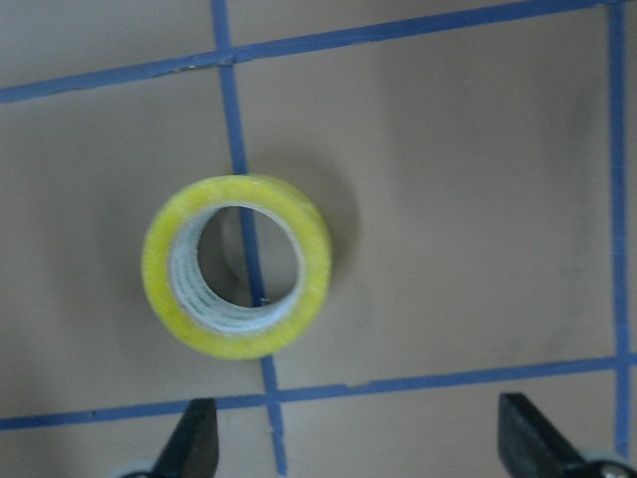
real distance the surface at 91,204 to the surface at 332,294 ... 7.0 inches
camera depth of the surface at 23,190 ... 12.5 inches
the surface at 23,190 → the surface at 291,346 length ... 8.5 inches
